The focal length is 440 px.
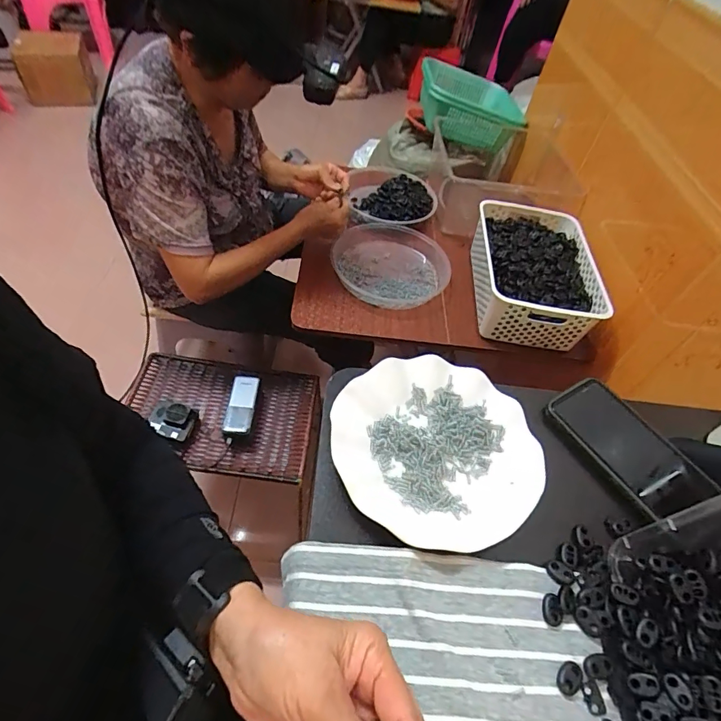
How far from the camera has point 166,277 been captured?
2.956 feet

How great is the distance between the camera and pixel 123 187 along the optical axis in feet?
2.37

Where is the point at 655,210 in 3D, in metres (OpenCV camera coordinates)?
(0.646, -0.327, 0.956)

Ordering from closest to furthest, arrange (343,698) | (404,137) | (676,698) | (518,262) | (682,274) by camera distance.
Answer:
(343,698) → (676,698) → (682,274) → (518,262) → (404,137)

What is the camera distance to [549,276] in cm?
80.2

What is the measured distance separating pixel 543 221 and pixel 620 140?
0.21 m

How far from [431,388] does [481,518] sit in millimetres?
132

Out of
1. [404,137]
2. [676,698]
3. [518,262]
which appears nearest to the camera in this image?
[676,698]

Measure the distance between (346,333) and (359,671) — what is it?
58.1cm

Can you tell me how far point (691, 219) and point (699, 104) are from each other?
259mm

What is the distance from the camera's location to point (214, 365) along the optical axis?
952mm

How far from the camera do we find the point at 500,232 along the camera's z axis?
0.88 m

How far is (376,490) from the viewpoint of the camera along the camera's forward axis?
36.7 centimetres

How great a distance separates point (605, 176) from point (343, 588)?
1021 millimetres

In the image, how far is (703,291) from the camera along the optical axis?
63.8 centimetres

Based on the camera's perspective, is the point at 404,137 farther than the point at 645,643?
Yes

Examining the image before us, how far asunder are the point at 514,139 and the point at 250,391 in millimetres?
972

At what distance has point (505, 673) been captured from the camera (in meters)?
0.30

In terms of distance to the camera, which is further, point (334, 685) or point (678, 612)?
point (678, 612)

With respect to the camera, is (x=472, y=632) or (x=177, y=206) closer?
(x=472, y=632)

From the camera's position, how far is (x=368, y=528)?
0.34 m

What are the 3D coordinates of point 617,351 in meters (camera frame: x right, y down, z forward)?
(0.466, -0.017, 0.793)

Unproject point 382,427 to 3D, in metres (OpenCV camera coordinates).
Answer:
(0.021, 0.062, 0.404)
